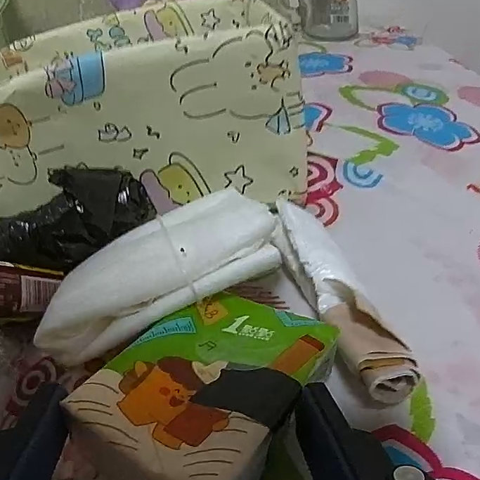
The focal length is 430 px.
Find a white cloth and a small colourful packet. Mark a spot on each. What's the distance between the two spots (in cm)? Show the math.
White cloth: pixel (206, 247), depth ≈ 14.1 cm
Small colourful packet: pixel (179, 418), depth ≈ 10.2 cm
Offset across the image ≈ 4.5 cm
Depth offset = 14.1 - 10.2 = 3.9 cm
Total distance = √(offset across the image² + depth offset²) = √(4.5² + 3.9²) = 6.0 cm
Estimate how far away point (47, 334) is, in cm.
14.3
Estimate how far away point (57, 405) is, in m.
0.105
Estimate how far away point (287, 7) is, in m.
0.558
